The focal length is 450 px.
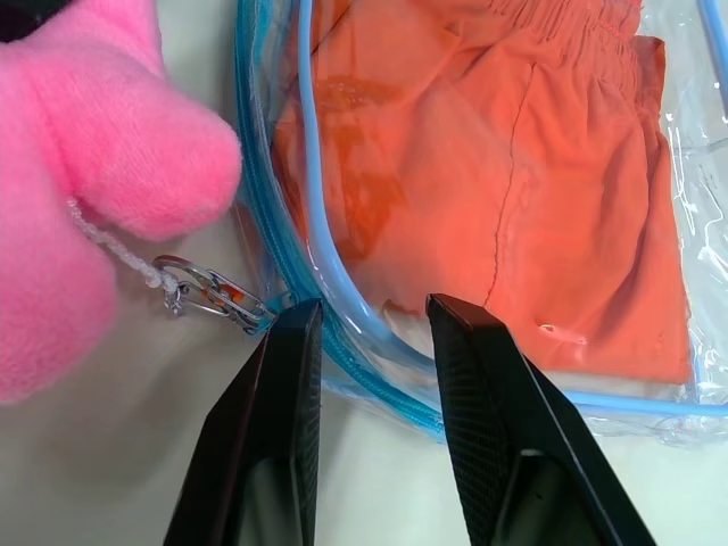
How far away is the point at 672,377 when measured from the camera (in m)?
0.154

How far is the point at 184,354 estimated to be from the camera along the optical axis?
10.5 cm

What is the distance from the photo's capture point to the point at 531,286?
0.142 metres

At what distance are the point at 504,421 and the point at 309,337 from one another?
34mm

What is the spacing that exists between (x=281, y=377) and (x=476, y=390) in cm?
3.0

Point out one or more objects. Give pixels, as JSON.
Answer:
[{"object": "string", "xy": [120, 249]}]

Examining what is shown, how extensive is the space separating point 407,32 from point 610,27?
10.6 cm

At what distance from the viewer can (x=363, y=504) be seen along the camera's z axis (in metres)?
0.114

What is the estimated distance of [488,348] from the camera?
72 mm

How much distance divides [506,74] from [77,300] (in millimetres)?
149

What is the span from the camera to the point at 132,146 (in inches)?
3.02

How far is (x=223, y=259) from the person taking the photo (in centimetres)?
11.0

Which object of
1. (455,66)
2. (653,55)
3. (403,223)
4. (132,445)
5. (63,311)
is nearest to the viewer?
(63,311)

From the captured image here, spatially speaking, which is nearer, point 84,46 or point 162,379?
point 84,46

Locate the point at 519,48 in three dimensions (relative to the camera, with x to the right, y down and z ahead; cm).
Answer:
(5.9, -8.1, 16.2)

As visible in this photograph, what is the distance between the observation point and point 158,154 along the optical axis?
3.08 inches

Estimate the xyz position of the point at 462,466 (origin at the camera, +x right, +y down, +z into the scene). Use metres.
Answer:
(0.018, 0.034, 0.077)

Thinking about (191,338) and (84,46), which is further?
(191,338)
